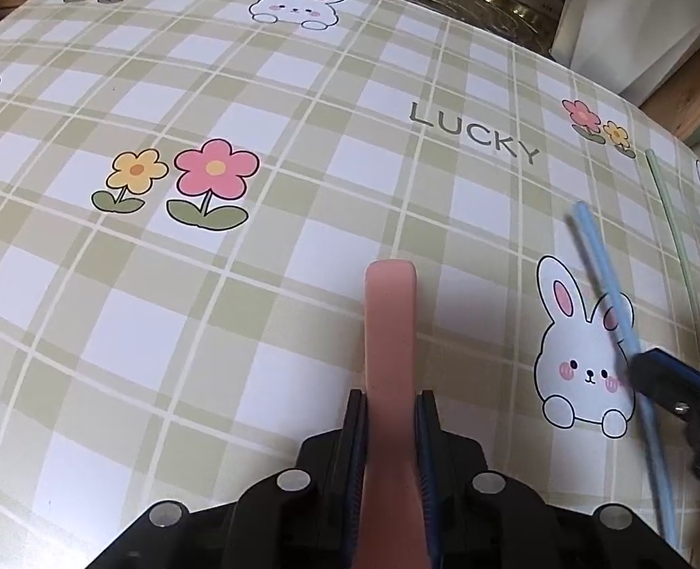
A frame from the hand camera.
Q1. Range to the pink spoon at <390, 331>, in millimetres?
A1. The camera is 125 millimetres from the pink spoon at <390, 331>.

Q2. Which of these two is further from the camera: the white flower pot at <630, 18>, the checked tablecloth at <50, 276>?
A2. The white flower pot, by depth.

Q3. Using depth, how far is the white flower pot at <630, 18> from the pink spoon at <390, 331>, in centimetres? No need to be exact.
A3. 38 centimetres or so.

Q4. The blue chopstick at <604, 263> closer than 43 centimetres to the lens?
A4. yes

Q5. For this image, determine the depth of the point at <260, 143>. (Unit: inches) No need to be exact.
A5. It's about 8 inches away.

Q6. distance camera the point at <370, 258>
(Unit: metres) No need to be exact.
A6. Approximately 0.18 metres.

